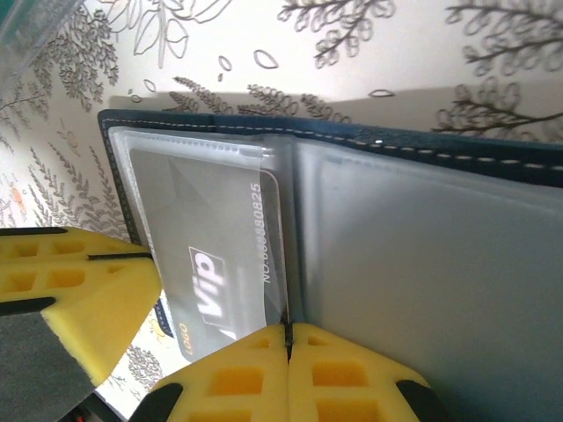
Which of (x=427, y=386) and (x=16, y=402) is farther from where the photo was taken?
(x=16, y=402)

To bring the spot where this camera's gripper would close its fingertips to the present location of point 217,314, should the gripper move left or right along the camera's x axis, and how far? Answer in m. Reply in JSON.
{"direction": "left", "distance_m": 0.022}

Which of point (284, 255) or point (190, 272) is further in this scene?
point (190, 272)

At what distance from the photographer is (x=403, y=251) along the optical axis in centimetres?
6.9

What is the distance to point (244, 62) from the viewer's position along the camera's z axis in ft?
0.275

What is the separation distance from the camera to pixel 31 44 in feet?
0.469

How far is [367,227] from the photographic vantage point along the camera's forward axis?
0.073 metres

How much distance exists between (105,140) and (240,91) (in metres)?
0.069

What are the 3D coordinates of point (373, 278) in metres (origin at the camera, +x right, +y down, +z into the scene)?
(0.020, 0.015, 0.075)

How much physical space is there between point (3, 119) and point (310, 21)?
215mm

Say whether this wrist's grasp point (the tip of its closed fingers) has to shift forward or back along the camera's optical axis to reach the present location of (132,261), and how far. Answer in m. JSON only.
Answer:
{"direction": "forward", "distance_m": 0.028}

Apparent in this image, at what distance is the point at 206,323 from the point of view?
0.115 metres

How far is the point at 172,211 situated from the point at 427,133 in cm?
7.3

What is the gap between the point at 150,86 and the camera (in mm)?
108

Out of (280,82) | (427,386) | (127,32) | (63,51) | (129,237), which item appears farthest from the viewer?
(129,237)

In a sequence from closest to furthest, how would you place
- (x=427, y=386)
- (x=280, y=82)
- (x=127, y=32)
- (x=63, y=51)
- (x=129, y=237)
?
(x=427, y=386) < (x=280, y=82) < (x=127, y=32) < (x=63, y=51) < (x=129, y=237)

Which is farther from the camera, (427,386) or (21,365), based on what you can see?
(21,365)

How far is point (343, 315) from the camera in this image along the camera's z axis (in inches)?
3.32

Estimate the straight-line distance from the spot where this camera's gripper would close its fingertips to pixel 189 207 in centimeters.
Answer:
4.6

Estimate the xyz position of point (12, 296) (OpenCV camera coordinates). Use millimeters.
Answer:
(-76, 24, 95)

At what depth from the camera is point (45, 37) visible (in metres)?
0.134

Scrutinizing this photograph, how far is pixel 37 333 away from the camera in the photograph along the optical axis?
0.093 metres

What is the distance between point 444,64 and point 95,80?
4.73 inches

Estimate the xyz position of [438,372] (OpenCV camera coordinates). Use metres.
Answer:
(0.033, 0.034, 0.072)

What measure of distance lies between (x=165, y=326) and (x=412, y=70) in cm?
15.0

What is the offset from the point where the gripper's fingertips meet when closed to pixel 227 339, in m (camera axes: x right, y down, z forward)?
(-0.019, 0.006, 0.017)

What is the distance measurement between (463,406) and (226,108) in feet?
0.294
